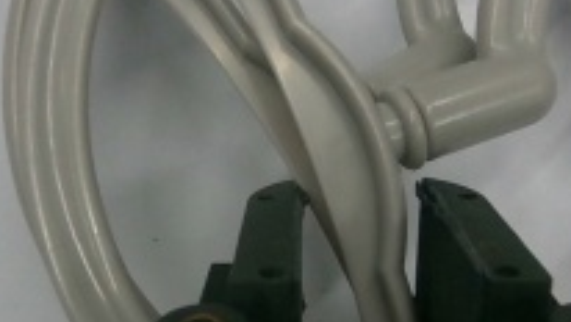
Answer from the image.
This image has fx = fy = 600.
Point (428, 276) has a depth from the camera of 8.9 cm.
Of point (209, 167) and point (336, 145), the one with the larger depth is point (209, 167).
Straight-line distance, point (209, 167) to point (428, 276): 5.5 cm.
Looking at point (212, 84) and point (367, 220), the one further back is point (212, 84).
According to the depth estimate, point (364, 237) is 8.9 cm from the camera.
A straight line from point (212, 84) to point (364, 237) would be 5.6 cm long.
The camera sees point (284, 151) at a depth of 9.6 cm.
